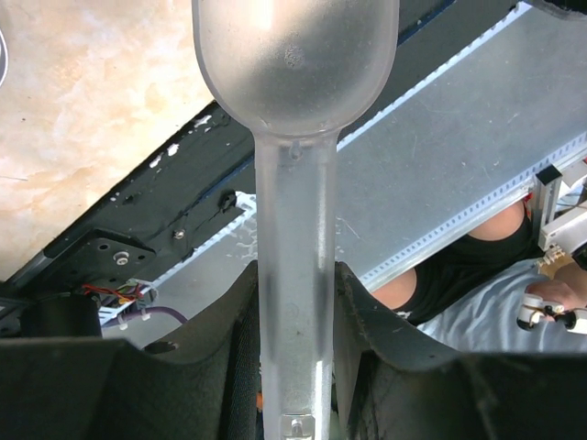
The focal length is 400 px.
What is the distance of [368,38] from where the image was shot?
0.093m

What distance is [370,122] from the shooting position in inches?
14.10

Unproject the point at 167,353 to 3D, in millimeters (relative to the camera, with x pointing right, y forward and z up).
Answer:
(-22, 69, -23)

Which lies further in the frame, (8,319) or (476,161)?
(476,161)

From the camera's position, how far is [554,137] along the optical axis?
0.557 m

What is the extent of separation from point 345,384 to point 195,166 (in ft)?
0.826

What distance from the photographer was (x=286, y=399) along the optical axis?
132 mm

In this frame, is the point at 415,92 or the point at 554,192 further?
the point at 554,192

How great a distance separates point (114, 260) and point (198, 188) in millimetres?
106

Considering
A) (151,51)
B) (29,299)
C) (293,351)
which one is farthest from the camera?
(29,299)

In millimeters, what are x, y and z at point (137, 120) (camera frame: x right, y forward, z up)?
(-103, 263, 66)

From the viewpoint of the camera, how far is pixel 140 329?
497 millimetres

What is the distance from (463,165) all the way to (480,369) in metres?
0.520

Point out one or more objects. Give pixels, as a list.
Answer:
- frosted clear spoon [295, 55]

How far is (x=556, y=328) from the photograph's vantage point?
2.839ft

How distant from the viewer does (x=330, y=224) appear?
0.118 m

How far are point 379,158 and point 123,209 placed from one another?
25.1 cm

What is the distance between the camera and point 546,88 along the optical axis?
43.8 cm
